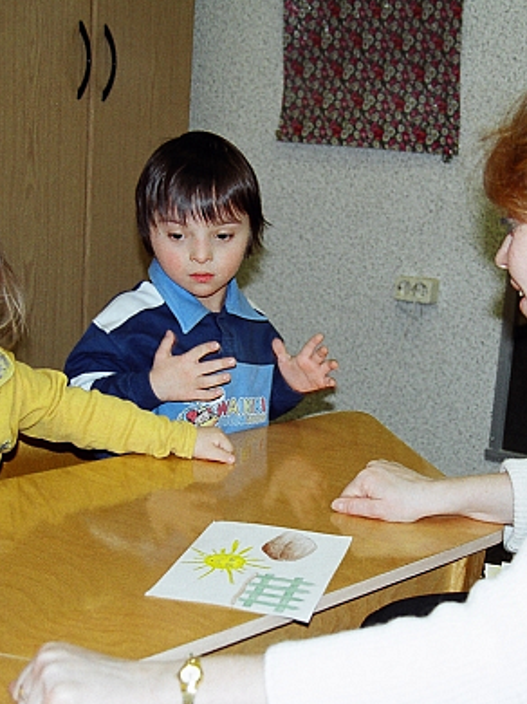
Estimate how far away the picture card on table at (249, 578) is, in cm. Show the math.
Edge pixels: (146, 595), (351, 538)
True size ≈ 26.5 cm
Size in pixels = sqrt((351 - 146)^2 + (595 - 538)^2) = 213 px
Focal length ≈ 990 px
Depth = focal length * true size / size in pixels = 990 * 26.5 / 213 = 123.2 cm
